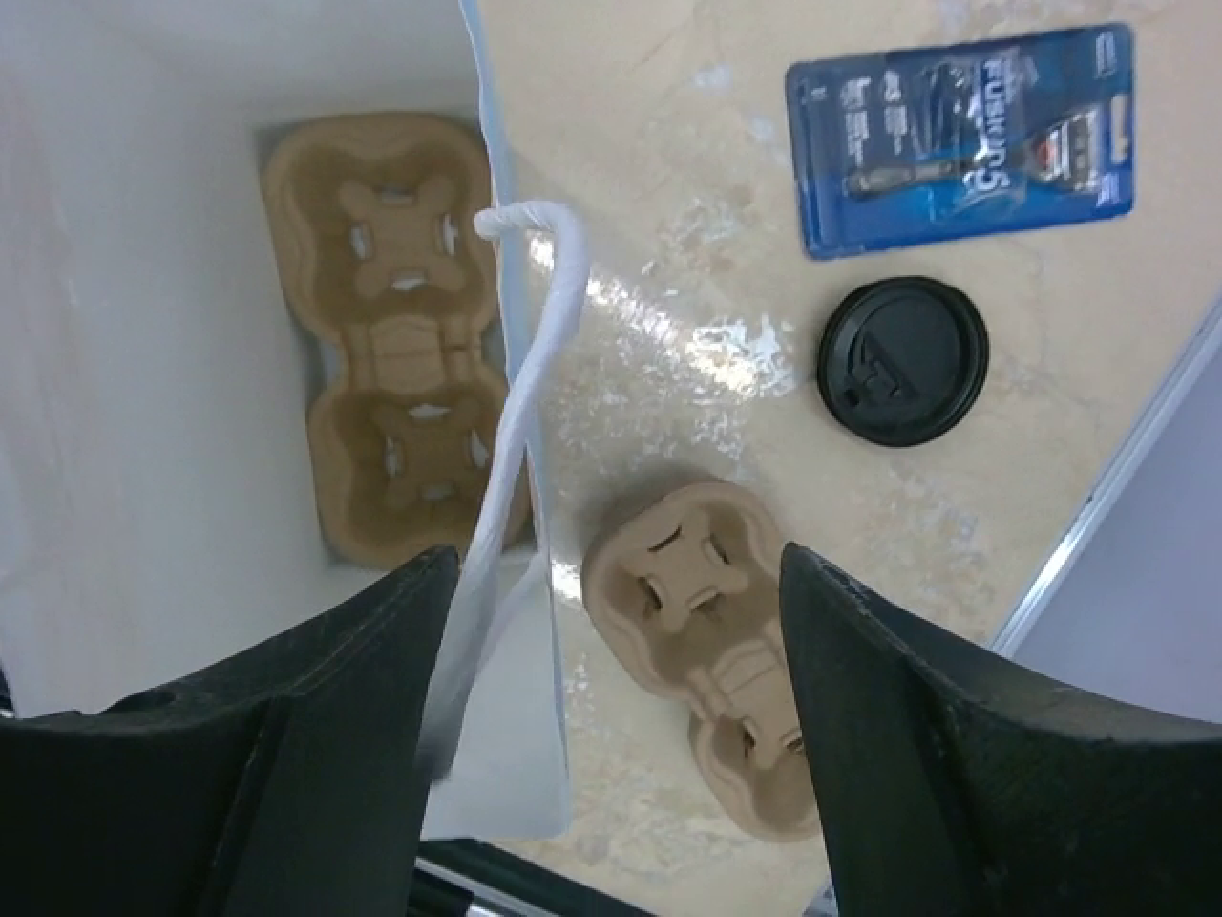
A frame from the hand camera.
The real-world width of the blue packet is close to 9.9 centimeters.
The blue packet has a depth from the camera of 40.8 centimeters.
